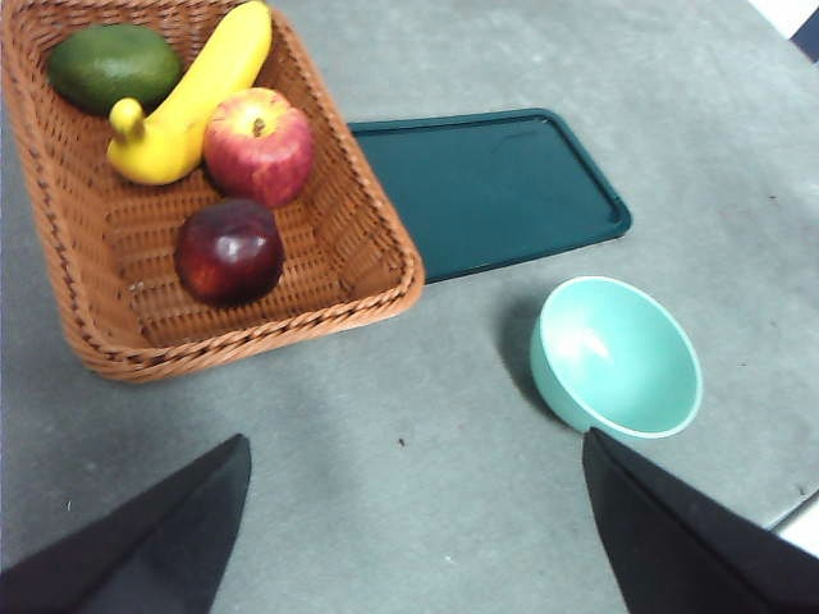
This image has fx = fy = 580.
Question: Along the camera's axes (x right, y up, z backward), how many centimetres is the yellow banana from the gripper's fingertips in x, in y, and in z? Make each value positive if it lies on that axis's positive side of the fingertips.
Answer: (-14.9, 16.9, -26.1)

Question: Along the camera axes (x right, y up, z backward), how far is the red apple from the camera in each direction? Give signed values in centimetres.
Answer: (-9.9, 10.1, -36.0)

